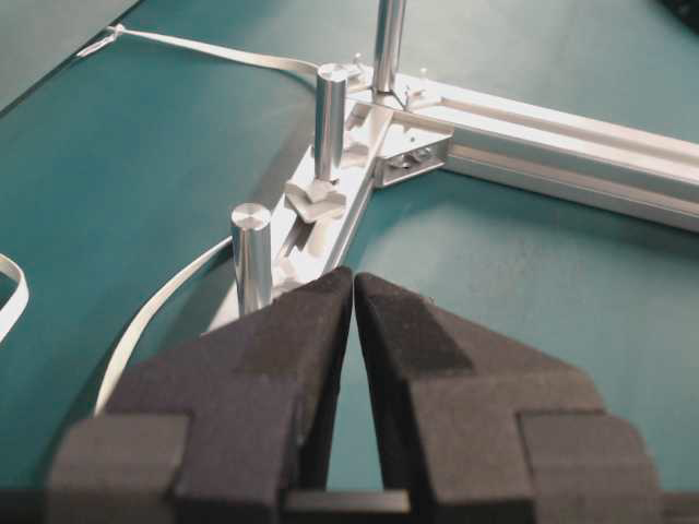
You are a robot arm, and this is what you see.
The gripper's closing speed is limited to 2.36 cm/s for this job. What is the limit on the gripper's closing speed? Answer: The gripper's closing speed is limited to 2.36 cm/s.
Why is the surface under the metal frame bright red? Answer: It isn't red; it's teal green.
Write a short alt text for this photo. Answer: A dark two-jaw gripper is held above a teal surface with a metal rail frame and shiny upright posts.
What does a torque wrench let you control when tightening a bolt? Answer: How much turning force is applied
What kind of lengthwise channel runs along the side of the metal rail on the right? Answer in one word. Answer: Groove
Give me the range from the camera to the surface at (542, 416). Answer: Roughly 79 mm.
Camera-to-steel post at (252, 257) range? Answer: Roughly 213 mm.
